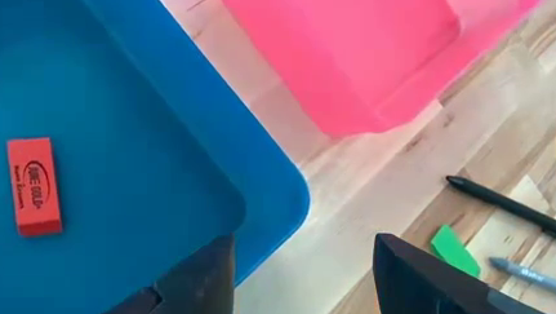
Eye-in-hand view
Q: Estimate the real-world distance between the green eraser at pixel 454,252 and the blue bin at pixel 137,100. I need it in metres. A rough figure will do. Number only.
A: 0.24
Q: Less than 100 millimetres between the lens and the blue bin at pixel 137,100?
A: no
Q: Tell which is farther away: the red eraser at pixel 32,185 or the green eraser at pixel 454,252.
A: green eraser
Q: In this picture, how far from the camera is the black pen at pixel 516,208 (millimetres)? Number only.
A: 326
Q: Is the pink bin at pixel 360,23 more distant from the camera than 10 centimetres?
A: yes
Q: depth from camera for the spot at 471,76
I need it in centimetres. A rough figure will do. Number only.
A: 35
